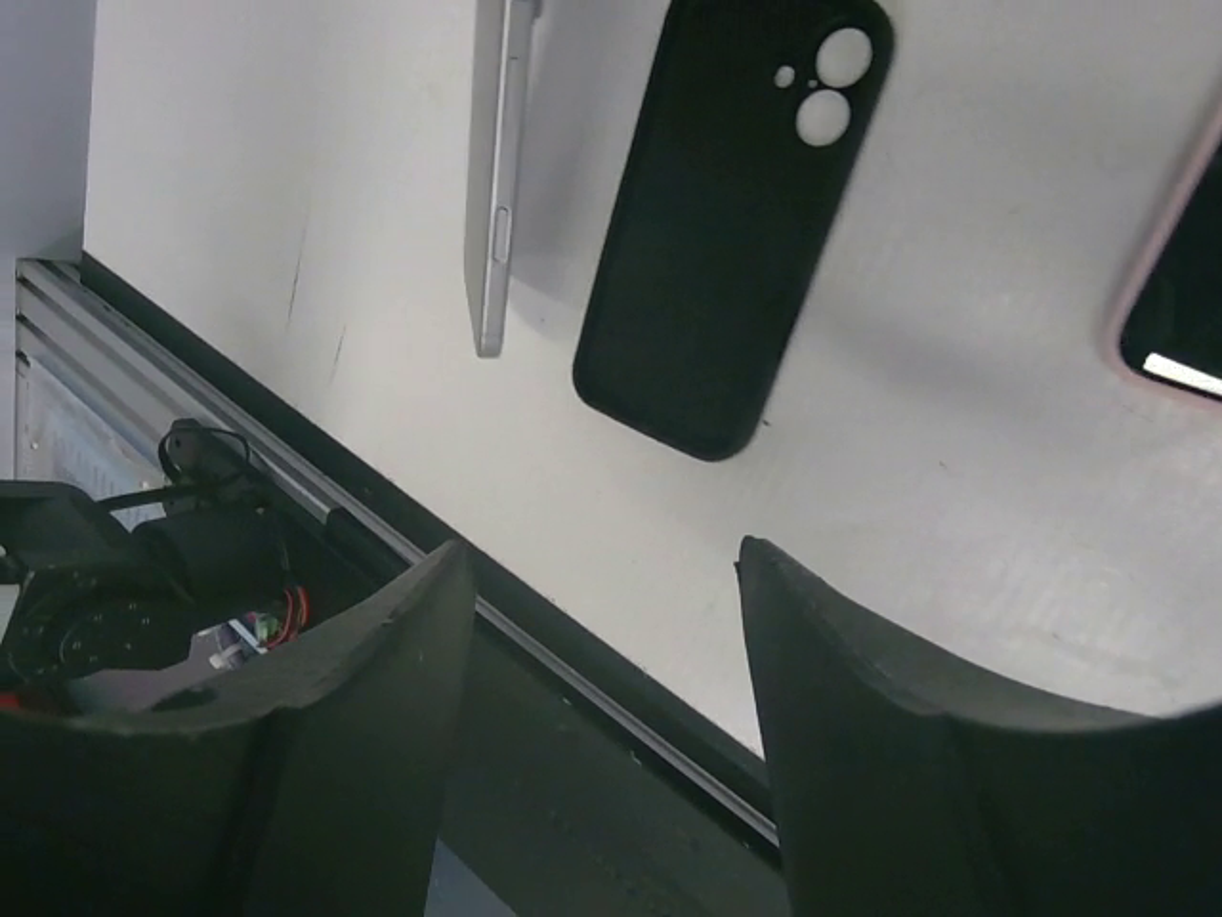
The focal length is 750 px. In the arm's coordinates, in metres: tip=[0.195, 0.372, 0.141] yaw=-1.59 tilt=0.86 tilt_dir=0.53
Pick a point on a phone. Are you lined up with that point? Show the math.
Phone: at (760, 94)
Spot straight below the gripper: (806, 461)
Offset right in the picture ≈ -0.017 m
Offset up in the picture ≈ 0.121 m
Picture right, in the arm's axes = (cos(yaw), sin(yaw)) = (cos(-1.59), sin(-1.59)) = (-0.019, -1.000)
Picture up, in the arm's axes = (-sin(yaw), cos(yaw)) = (1.000, -0.019)
Move = offset right * picture right + offset up * picture up = -0.017 * (-0.019, -1.000) + 0.121 * (1.000, -0.019) = (0.121, 0.015) m
New position = tip + move = (0.195, 0.372) + (0.121, 0.015) = (0.316, 0.387) m
Distance to move = sqrt(0.121^2 + 0.015^2) = 0.122 m
Lined up (within 0.02 m)? 0.122 >= 0.02, so no
